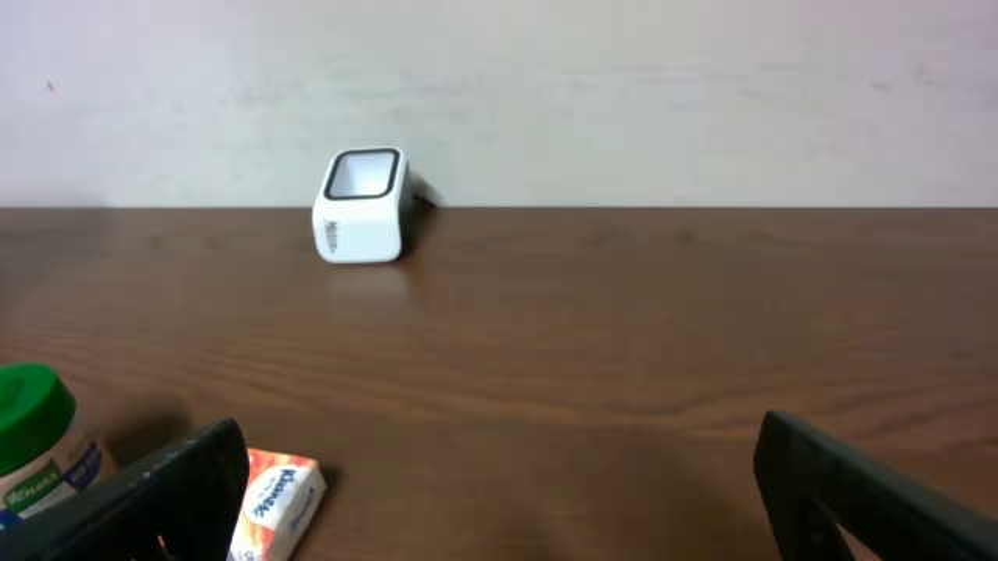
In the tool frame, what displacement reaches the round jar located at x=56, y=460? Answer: left by 215 millimeters, down by 112 millimeters and forward by 113 millimeters
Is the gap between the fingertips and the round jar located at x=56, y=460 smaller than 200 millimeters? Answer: no
